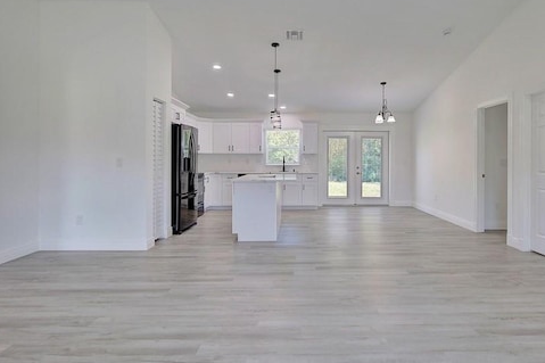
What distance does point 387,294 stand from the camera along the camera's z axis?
2921 mm

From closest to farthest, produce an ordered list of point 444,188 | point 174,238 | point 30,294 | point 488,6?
point 30,294
point 488,6
point 174,238
point 444,188

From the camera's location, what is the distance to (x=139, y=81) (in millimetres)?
4510

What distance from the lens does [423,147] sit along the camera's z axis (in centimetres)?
774

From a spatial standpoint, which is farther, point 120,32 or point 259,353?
point 120,32

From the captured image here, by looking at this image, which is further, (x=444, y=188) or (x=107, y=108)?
(x=444, y=188)

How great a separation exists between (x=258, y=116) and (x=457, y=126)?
4719 mm

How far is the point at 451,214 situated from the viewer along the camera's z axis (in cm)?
628

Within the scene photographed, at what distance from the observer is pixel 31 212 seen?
180 inches

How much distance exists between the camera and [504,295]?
282 cm

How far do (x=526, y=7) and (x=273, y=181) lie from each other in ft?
12.9

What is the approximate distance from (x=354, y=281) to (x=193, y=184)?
3.80 meters

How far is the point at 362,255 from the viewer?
13.6ft

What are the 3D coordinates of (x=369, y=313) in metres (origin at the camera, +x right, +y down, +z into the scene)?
(0.72, 0.96, 2.57)

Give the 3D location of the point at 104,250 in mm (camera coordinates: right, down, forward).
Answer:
(-2059, 844, 4605)

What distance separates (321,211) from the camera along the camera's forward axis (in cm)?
806

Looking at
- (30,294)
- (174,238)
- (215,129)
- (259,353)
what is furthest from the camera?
(215,129)

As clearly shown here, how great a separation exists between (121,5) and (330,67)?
338cm

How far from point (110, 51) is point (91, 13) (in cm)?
53

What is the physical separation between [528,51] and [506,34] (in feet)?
1.83

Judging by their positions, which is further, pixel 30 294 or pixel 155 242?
pixel 155 242

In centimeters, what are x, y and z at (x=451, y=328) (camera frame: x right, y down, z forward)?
(120, 98, 230)

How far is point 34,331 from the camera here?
98.5 inches
